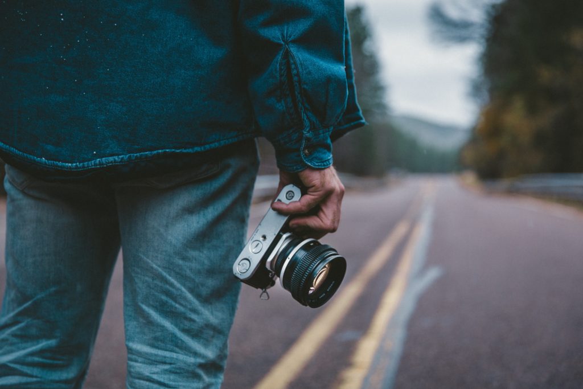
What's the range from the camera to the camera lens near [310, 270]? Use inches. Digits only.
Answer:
37.4
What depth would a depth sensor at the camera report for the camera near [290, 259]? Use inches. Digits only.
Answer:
37.7
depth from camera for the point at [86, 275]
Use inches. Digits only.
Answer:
39.2
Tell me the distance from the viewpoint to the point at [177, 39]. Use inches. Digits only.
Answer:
35.6
